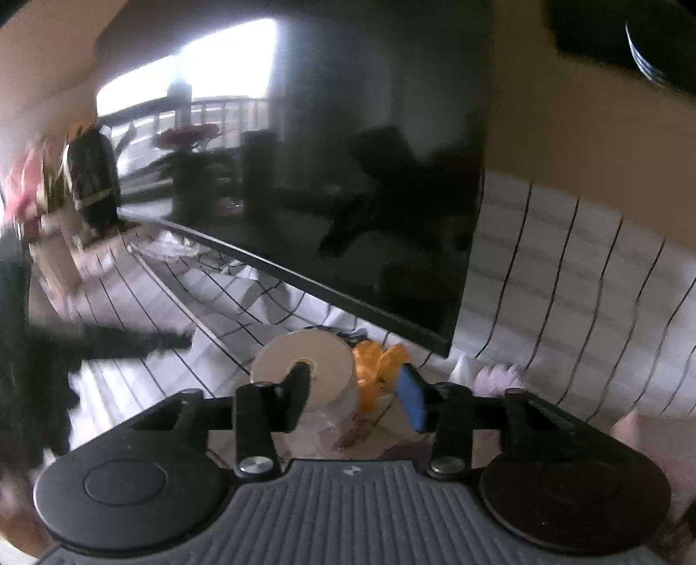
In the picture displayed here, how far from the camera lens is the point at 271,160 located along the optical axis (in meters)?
0.24

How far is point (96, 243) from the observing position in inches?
23.12

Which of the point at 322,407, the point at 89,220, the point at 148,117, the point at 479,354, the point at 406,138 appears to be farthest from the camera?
the point at 89,220

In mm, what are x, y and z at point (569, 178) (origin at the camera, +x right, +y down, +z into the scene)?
(185, -102, 220)

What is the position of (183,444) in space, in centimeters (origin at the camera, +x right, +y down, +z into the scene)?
(-3.7, 3.2, 5.8)

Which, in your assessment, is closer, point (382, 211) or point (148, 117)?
point (382, 211)

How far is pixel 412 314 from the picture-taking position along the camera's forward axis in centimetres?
22.6

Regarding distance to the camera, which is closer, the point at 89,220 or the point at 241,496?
the point at 241,496

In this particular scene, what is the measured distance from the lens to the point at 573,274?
0.810 feet

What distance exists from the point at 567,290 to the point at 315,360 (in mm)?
223

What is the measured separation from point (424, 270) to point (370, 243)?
4.2cm

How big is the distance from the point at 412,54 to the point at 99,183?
75.2cm

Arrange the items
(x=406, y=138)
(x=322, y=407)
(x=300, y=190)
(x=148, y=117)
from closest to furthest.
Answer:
(x=406, y=138) → (x=322, y=407) → (x=300, y=190) → (x=148, y=117)

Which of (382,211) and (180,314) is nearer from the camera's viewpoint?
(382,211)

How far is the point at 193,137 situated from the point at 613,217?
0.42 meters

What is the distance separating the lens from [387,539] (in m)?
0.04

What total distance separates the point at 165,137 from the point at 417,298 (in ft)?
1.20

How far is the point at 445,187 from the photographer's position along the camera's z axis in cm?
16.6

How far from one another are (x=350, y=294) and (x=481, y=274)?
123 millimetres

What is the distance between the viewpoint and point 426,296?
8.32 inches

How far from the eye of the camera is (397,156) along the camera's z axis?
17.4cm

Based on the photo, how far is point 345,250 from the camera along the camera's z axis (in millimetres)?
237

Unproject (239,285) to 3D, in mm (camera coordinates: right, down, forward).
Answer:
(-148, -16, 402)
